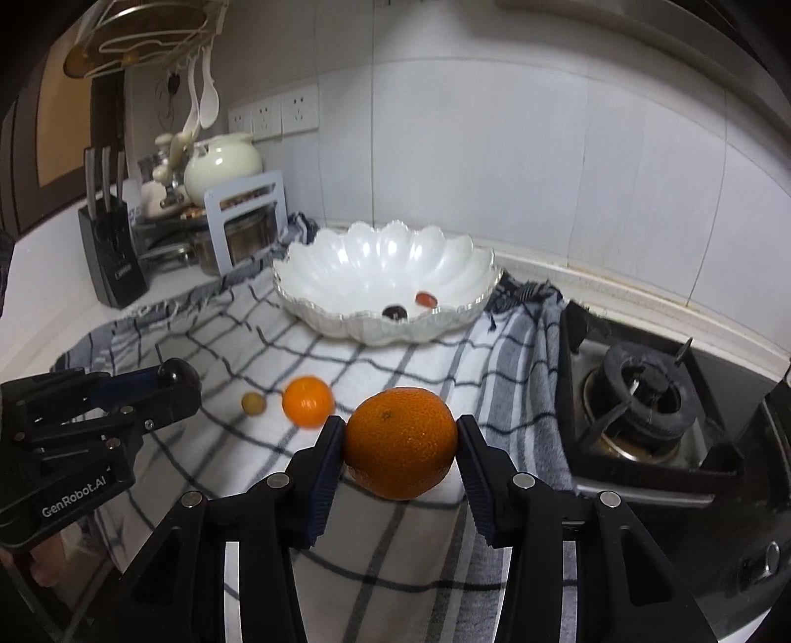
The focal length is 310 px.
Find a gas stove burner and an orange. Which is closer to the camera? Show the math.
Gas stove burner: at (638, 396), depth ≈ 21.4 cm
Orange: at (402, 443), depth ≈ 10.1 cm
Depths: 10.1 < 21.4
Closer: orange
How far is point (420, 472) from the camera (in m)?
0.10
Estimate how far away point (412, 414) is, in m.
0.11
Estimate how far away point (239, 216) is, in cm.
44.8
